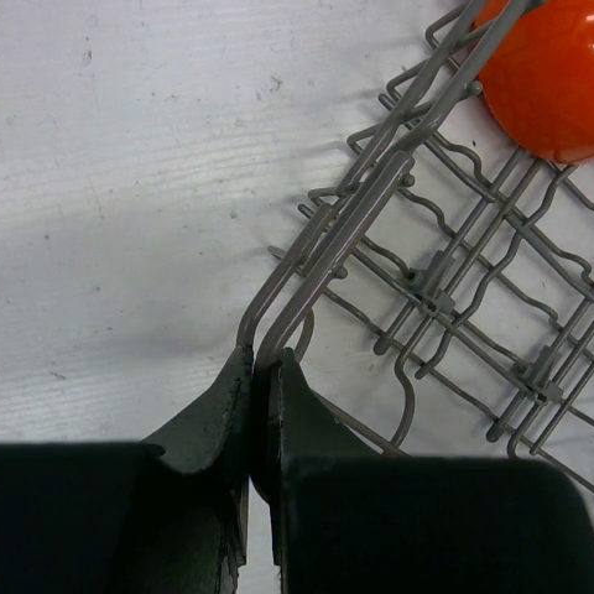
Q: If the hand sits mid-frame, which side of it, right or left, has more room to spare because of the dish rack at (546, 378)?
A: Left
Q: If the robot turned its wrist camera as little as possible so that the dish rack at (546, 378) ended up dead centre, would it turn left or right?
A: Right
